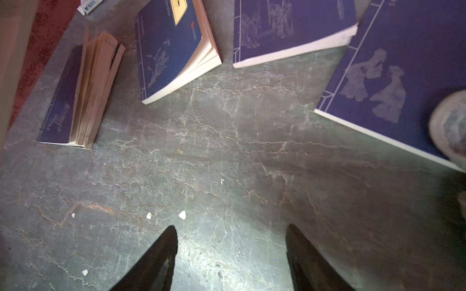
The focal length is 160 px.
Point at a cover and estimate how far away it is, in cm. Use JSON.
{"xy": [55, 131], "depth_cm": 27.8}
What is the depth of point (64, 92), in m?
0.297
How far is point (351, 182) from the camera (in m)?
0.145
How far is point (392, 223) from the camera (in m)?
0.130
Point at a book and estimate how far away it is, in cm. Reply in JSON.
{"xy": [280, 28], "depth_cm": 19.3}
